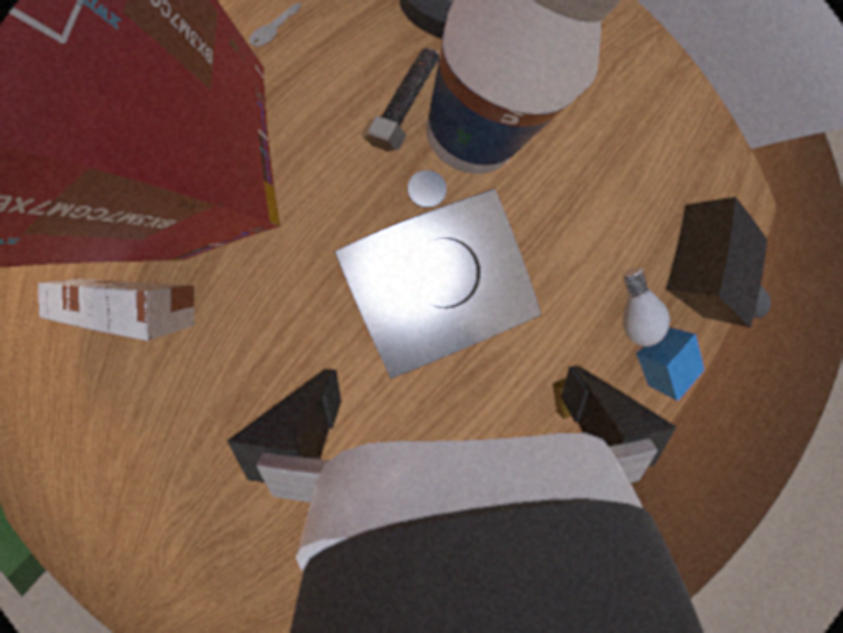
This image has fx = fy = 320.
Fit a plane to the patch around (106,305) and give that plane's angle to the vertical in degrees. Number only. 90
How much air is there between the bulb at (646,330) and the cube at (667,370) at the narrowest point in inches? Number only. 0.4
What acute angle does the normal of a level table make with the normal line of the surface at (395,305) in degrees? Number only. 0
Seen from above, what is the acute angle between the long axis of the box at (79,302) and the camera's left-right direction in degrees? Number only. 5
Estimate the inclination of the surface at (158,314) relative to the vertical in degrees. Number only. 0
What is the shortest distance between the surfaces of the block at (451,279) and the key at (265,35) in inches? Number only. 6.0
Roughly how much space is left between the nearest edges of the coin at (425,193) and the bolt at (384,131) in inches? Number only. 0.6
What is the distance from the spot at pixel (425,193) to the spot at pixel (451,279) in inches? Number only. 1.8
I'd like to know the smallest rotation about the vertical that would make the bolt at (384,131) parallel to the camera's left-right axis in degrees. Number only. 66
